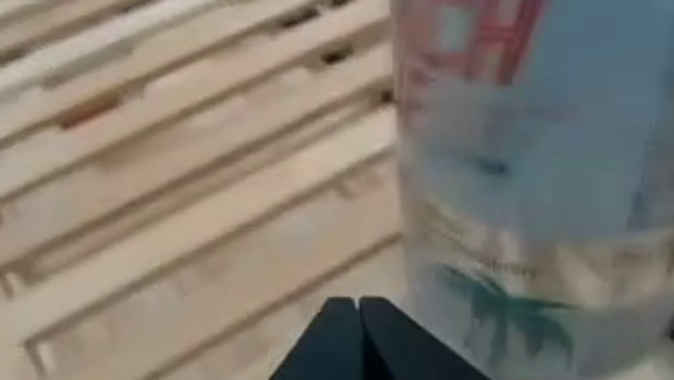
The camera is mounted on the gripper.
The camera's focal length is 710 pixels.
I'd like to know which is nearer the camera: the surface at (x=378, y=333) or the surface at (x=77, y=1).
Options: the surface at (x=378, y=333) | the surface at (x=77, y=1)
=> the surface at (x=378, y=333)
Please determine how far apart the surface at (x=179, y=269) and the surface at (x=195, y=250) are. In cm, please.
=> 0.6 centimetres
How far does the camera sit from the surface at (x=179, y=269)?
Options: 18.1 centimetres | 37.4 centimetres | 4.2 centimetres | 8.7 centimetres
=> 18.1 centimetres
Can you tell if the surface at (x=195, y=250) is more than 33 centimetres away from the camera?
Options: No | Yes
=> No
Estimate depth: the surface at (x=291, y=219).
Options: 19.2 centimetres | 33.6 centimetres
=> 19.2 centimetres
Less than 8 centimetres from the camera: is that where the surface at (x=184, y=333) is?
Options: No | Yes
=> No
